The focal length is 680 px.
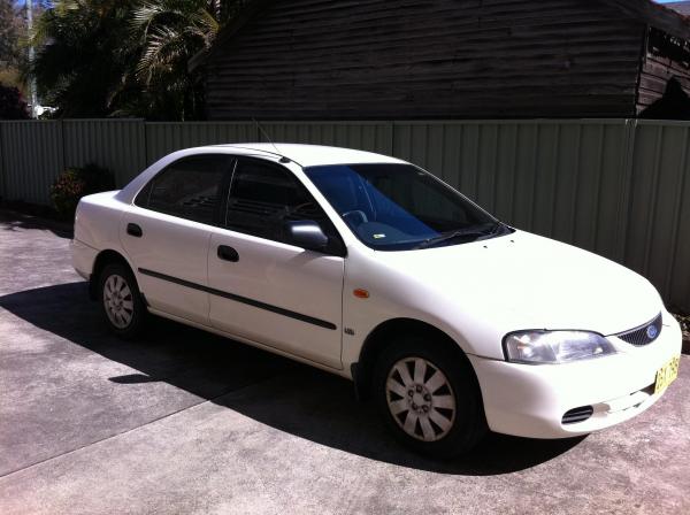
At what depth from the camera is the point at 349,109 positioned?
10.7 m

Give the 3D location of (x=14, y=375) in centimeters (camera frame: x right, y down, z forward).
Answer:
(-238, 85, 487)

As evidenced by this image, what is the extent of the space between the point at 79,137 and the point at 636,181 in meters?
10.2

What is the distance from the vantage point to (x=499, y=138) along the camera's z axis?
7406 mm

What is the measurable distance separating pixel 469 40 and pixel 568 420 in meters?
6.96

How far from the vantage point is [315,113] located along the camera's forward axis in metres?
11.2

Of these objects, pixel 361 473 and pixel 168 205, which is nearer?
pixel 361 473

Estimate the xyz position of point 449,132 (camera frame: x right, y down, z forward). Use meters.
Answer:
(1.20, -1.44, 7.80)

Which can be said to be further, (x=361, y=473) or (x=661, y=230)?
(x=661, y=230)

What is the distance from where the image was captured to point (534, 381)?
3.28 m

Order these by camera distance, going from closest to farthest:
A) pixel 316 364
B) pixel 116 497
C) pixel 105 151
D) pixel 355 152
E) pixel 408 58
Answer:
1. pixel 116 497
2. pixel 316 364
3. pixel 355 152
4. pixel 408 58
5. pixel 105 151

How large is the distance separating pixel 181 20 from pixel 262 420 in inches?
461

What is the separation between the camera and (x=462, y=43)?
9.27 m

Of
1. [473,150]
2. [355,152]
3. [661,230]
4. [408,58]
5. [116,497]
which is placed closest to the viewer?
[116,497]

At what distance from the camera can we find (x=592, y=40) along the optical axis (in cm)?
813

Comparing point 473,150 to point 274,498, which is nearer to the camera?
point 274,498

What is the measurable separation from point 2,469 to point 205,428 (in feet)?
3.60

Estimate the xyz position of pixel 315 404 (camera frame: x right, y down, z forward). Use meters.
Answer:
(-0.20, 0.98, 4.51)

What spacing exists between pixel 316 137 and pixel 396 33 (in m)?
2.22

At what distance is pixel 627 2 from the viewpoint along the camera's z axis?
757 centimetres

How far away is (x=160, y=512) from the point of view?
3.20 m

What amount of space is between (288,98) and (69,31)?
7109mm

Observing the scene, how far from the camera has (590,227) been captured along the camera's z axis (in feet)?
22.7
